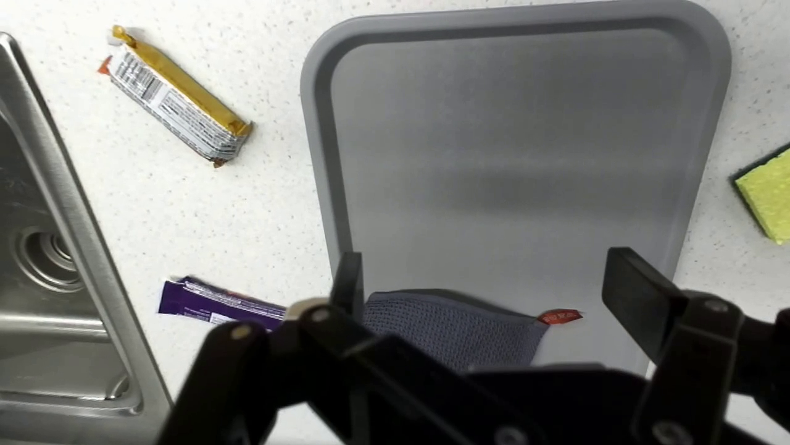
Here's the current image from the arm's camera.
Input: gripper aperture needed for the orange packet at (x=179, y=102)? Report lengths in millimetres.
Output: around 43 millimetres
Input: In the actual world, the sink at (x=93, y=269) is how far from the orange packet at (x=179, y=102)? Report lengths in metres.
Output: around 0.244 metres
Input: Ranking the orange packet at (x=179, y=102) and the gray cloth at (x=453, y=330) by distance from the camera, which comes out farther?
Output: the gray cloth
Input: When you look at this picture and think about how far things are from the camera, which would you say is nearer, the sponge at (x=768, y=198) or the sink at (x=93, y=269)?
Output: the sponge
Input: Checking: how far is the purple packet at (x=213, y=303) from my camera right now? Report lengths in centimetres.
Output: around 46.2 centimetres
